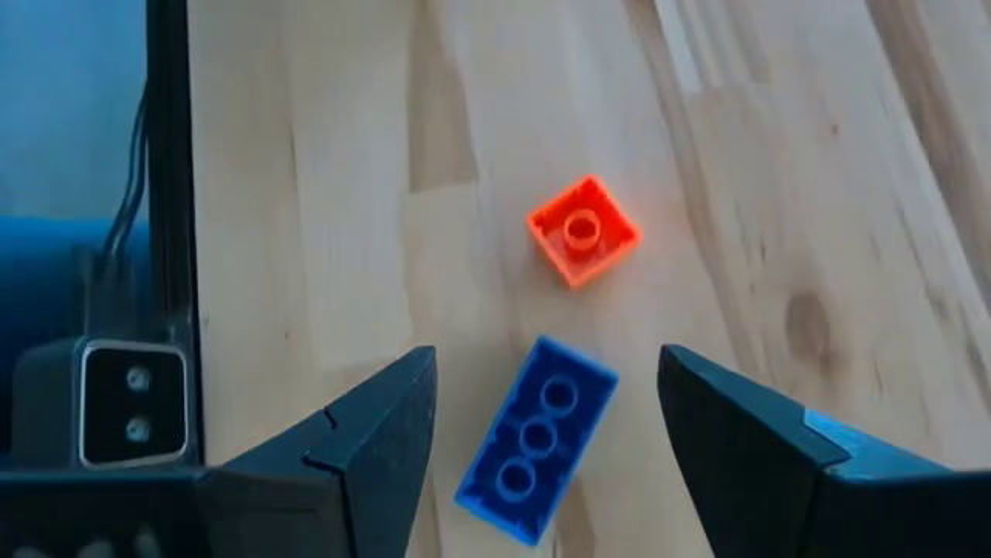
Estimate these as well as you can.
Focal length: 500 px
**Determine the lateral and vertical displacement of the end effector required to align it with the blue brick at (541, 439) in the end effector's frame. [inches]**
0.1 inches right and 2.3 inches down.

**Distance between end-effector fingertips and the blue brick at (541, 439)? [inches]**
Around 3.0 inches.

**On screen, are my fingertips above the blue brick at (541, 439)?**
Yes.

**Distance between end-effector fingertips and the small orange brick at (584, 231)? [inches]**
Around 3.6 inches.

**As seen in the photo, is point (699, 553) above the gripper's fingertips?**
No.

